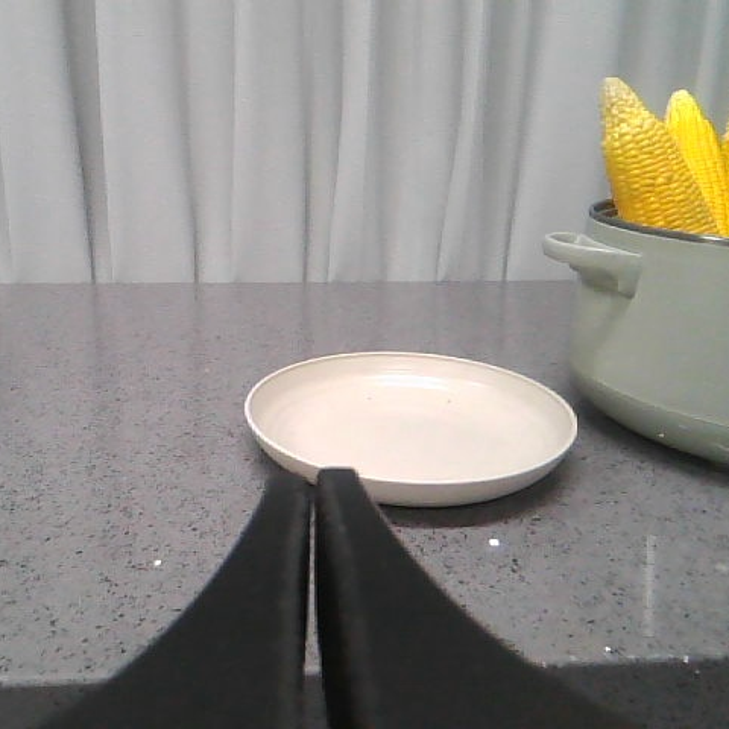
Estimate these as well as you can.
The forward offset of the cream plate from the gripper's fingertips along the approach axis is 0.31 m.
Horizontally, the cream plate is offset from the gripper to the right.
Distance from the claw tips to the grey-green pot is estimated at 0.36 m.
